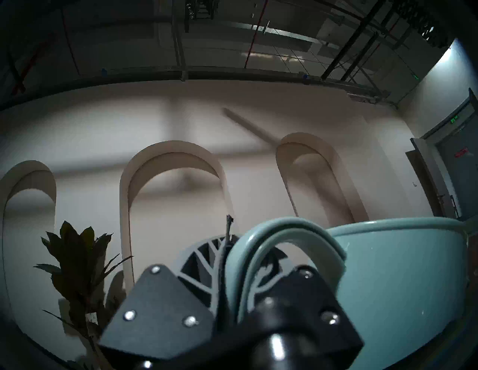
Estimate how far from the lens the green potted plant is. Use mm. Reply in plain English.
The green potted plant appears at a camera distance of 764 mm.
